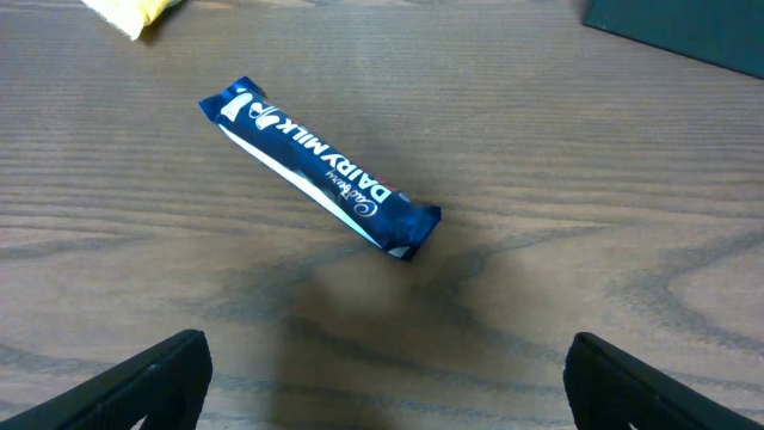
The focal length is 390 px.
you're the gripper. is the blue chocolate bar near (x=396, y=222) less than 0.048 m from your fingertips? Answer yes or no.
No
